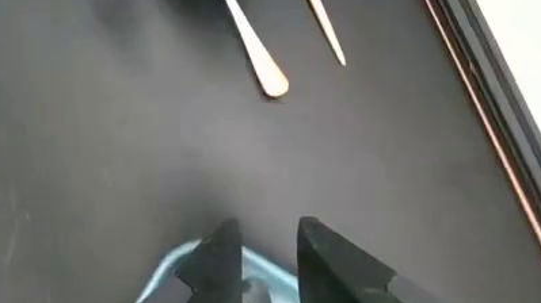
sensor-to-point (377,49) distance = 0.345 metres
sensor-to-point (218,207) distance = 0.316 metres
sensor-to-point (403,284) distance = 0.075 metres
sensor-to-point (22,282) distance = 0.290 metres
